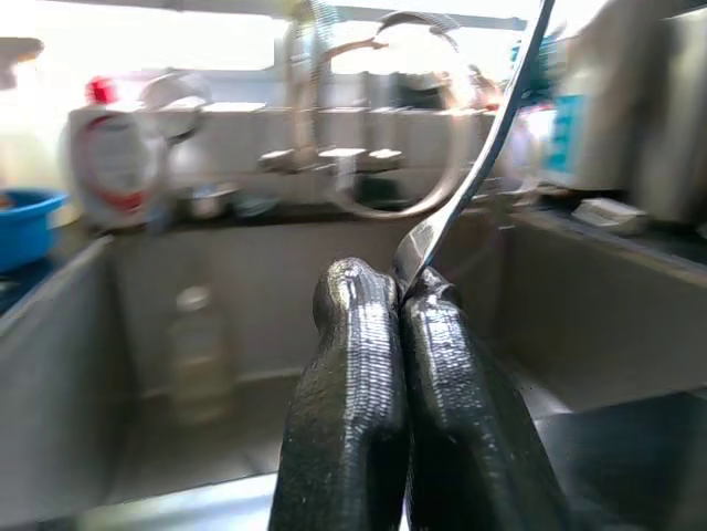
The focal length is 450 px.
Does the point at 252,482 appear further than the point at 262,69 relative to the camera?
No

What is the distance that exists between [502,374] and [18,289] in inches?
15.08

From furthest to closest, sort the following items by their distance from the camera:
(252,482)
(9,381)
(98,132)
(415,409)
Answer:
(98,132)
(9,381)
(252,482)
(415,409)

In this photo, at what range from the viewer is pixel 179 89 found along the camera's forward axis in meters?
0.523

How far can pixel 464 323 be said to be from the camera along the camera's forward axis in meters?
0.075

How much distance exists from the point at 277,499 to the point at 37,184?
1.821 ft

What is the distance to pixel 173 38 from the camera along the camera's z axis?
538 mm

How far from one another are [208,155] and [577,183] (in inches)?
18.84

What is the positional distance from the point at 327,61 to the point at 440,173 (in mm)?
223

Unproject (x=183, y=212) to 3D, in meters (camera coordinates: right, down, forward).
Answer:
(-0.204, -0.058, 0.525)

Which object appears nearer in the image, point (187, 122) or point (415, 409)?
point (415, 409)

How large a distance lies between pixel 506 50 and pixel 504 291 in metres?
0.360

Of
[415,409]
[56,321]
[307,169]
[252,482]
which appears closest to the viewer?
[415,409]

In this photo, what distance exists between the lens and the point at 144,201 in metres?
0.504

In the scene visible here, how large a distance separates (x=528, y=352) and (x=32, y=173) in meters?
0.631

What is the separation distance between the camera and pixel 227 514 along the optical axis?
0.451 ft

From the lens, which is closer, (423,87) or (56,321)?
(56,321)

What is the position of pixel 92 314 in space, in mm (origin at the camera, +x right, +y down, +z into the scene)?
(-251, 49, 421)

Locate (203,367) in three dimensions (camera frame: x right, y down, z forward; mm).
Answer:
(-178, 121, 515)

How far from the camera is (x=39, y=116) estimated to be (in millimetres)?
465

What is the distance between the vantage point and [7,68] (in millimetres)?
457

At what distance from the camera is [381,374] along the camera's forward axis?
0.063 metres

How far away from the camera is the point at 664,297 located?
0.416m
